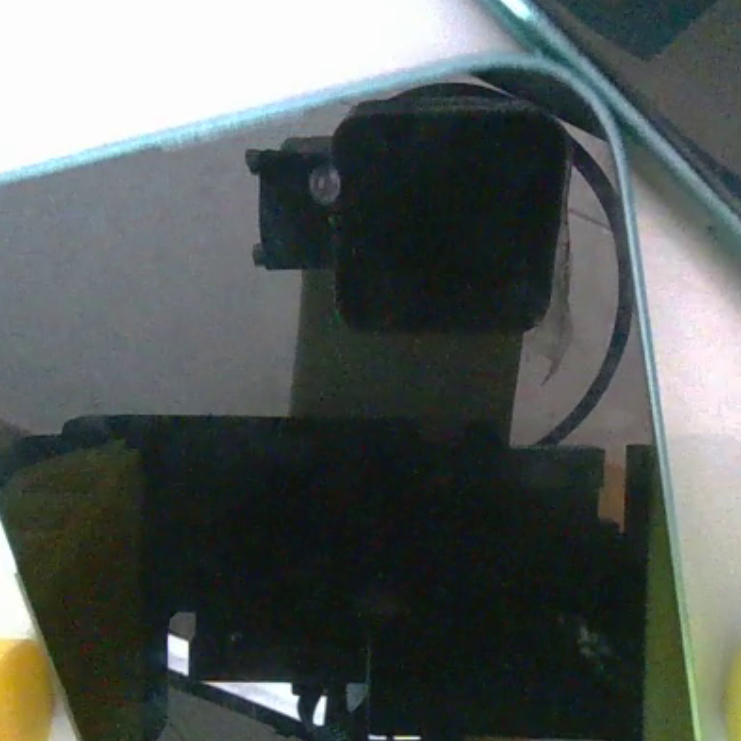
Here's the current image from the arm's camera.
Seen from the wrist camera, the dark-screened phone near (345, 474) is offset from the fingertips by 0.5 cm to the left.
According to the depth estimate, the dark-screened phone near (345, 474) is 8.7 cm from the camera.
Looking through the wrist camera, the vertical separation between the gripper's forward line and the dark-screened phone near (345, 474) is 2.7 cm up.
